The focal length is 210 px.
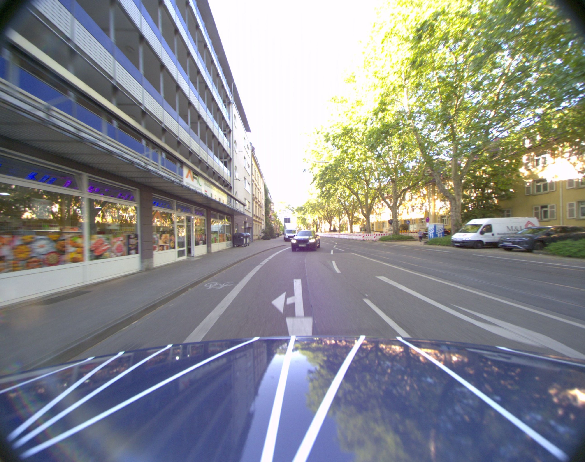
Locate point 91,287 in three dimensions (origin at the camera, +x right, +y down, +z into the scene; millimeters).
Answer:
(-5478, 1476, 5565)

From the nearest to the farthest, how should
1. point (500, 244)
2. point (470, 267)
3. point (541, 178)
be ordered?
point (470, 267), point (500, 244), point (541, 178)

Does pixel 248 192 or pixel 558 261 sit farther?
pixel 248 192

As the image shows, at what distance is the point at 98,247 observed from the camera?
19.2 ft

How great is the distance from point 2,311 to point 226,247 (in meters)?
14.4

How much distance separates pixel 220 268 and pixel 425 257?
11.8 metres

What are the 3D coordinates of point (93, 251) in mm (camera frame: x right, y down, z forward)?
(-5513, 509, 5653)

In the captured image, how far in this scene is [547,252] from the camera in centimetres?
1141

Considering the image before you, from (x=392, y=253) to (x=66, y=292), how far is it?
16209mm

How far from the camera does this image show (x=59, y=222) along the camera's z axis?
15501 mm

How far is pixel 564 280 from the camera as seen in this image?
21.4ft

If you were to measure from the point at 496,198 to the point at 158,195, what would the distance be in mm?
33932

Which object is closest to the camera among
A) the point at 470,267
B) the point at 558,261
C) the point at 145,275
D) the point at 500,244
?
the point at 145,275

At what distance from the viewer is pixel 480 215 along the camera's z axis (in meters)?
24.4

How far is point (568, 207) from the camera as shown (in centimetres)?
2015

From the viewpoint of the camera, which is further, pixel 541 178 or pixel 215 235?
pixel 541 178

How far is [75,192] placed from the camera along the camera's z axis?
6197 mm

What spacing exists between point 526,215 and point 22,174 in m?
38.3

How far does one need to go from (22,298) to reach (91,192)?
3.64 meters

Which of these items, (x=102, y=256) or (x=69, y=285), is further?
(x=102, y=256)

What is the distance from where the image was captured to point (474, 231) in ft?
56.6

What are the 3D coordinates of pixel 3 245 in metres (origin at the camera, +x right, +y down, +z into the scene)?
(-5.47, 0.22, 3.87)

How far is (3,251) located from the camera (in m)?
3.85
